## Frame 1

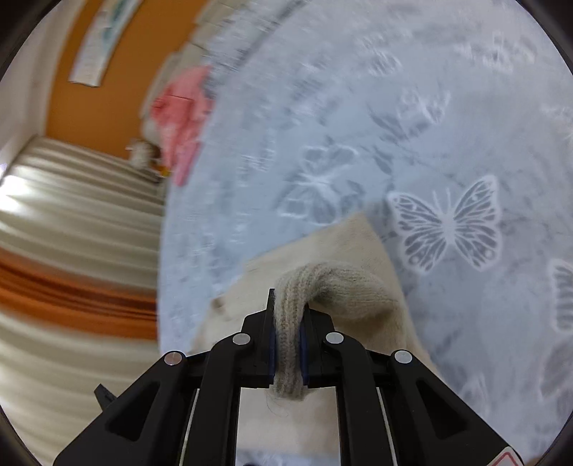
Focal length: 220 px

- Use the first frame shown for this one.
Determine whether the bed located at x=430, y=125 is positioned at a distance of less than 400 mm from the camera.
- Yes
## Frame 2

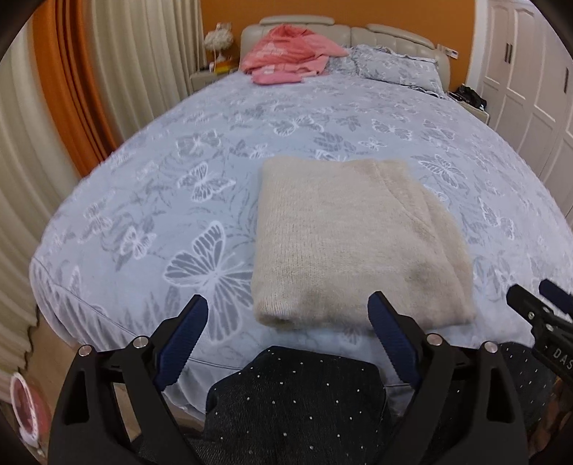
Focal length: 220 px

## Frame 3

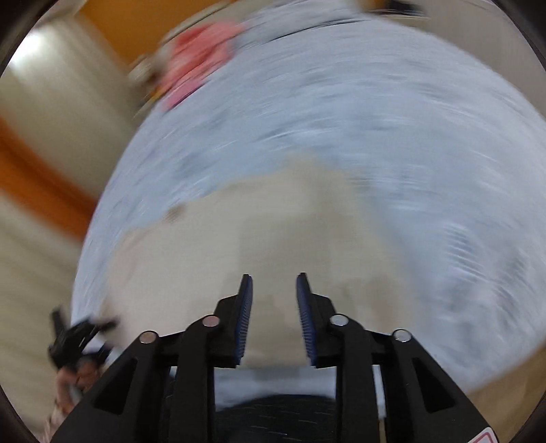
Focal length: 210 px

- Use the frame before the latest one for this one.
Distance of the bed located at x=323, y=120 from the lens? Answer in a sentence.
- The depth at the bed located at x=323, y=120 is 574 mm.
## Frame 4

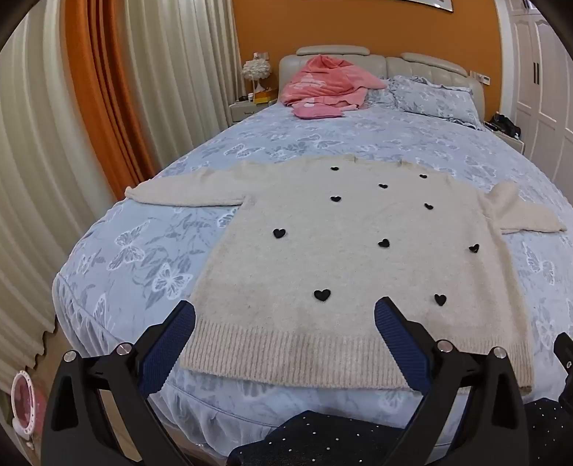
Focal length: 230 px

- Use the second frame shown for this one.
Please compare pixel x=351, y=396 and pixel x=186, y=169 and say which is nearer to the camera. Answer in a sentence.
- The nearer to the camera, of pixel x=351, y=396 and pixel x=186, y=169, is pixel x=351, y=396.
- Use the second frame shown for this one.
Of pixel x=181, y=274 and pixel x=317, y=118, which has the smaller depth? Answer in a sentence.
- From the camera's viewpoint, the closer of pixel x=181, y=274 and pixel x=317, y=118 is pixel x=181, y=274.
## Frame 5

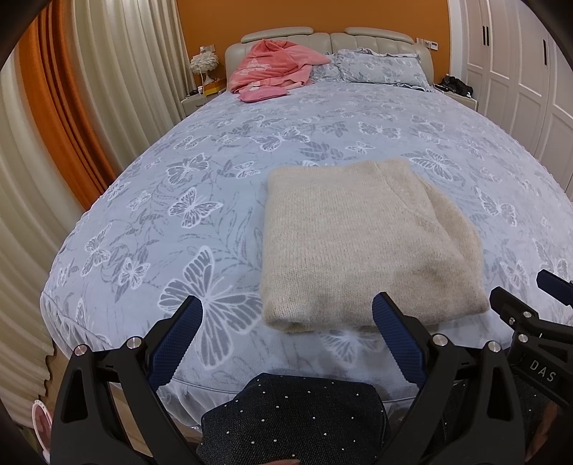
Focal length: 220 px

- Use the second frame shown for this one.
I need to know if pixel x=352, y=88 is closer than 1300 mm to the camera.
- Yes
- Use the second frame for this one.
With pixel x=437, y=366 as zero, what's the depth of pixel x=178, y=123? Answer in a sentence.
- Subtracting the depth of pixel x=437, y=366 from that of pixel x=178, y=123 gives 569 mm.
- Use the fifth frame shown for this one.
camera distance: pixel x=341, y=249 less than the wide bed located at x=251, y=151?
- Yes
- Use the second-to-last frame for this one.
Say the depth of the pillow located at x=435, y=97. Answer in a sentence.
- The photo places the pillow located at x=435, y=97 at a depth of 1084 mm.
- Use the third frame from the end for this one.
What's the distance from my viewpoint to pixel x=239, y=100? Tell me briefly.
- Looking through the camera, pixel x=239, y=100 is about 544 mm away.
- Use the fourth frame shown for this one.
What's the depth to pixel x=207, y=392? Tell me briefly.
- Pixel x=207, y=392 is at a depth of 190 mm.
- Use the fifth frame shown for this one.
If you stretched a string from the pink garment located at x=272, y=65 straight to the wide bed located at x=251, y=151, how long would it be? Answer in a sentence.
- The pink garment located at x=272, y=65 and the wide bed located at x=251, y=151 sit about 1131 mm from each other.
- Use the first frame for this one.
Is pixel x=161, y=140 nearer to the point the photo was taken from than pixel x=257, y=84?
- No
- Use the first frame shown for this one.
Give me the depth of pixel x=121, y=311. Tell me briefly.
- Pixel x=121, y=311 lies at roughly 1170 mm from the camera.
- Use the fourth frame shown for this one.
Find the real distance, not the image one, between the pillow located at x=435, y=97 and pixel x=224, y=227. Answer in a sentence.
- The Euclidean distance from the pillow located at x=435, y=97 to pixel x=224, y=227 measures 1604 mm.
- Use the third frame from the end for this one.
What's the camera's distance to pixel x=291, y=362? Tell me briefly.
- From the lens, pixel x=291, y=362 is about 200 mm away.
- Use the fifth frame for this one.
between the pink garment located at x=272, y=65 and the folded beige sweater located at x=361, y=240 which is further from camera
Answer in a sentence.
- Of the pink garment located at x=272, y=65 and the folded beige sweater located at x=361, y=240, the camera is farther from the pink garment.
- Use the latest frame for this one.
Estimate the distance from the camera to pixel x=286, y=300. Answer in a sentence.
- Relative to the camera, pixel x=286, y=300 sits at a depth of 177 mm.
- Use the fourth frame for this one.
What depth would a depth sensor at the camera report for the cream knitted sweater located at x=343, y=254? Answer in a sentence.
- Along the camera's viewing axis, the cream knitted sweater located at x=343, y=254 is 308 mm out.
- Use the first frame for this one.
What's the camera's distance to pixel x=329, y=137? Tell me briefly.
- The camera sees pixel x=329, y=137 at a depth of 280 mm.
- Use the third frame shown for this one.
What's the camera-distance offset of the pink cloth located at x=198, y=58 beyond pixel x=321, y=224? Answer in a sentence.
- The pink cloth located at x=198, y=58 is farther from the camera than pixel x=321, y=224 by 702 mm.
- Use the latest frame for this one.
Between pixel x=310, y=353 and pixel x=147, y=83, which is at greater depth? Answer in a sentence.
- As for pixel x=310, y=353 and pixel x=147, y=83, the farther away is pixel x=147, y=83.
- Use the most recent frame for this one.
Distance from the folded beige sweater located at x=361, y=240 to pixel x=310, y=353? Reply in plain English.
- Straight-line distance, pixel x=310, y=353 to the folded beige sweater located at x=361, y=240: 123 mm.
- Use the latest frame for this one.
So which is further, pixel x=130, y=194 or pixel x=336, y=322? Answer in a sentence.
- Between pixel x=130, y=194 and pixel x=336, y=322, the object deeper in the scene is pixel x=130, y=194.
